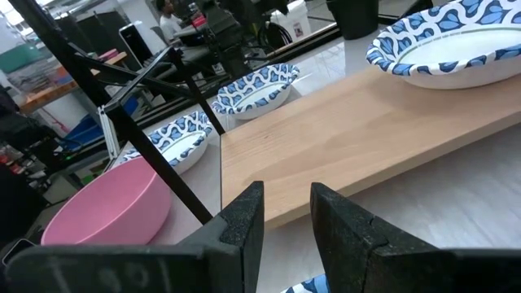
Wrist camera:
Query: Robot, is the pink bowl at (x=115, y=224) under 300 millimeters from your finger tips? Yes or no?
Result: yes
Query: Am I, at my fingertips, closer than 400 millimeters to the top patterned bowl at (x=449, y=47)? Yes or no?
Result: yes
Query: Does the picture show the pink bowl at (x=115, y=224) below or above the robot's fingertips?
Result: below
